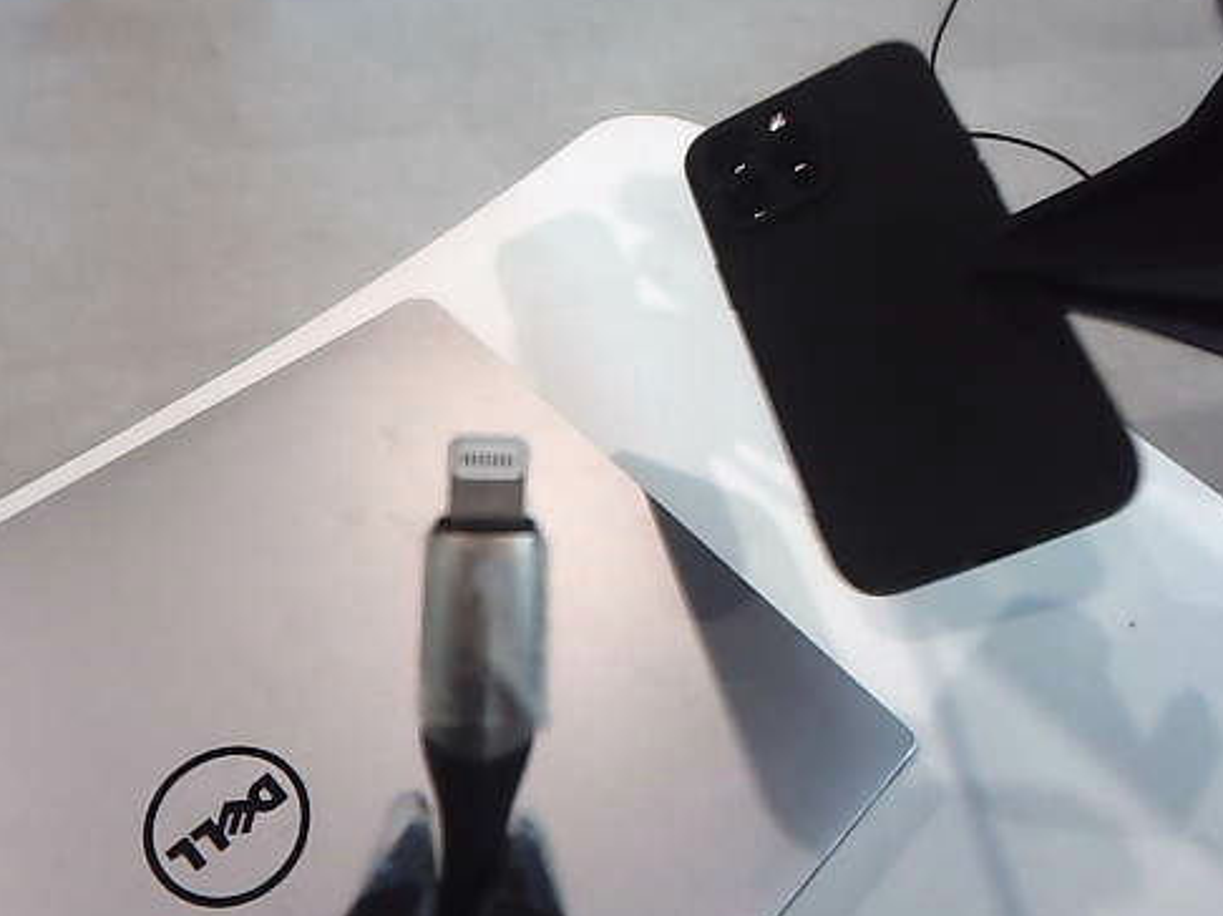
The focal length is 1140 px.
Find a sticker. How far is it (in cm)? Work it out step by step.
Pixel: (227, 819)
Edges: (144, 826), (308, 826)
Apparent size = 308 - 144 = 164 px
Real size ≈ 4.0 cm
Depth = focal length × real size / apparent size = 1140 × 4.0 / 164 = 27.8 cm
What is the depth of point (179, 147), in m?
1.45
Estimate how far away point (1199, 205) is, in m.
0.27
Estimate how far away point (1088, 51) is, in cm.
197.6
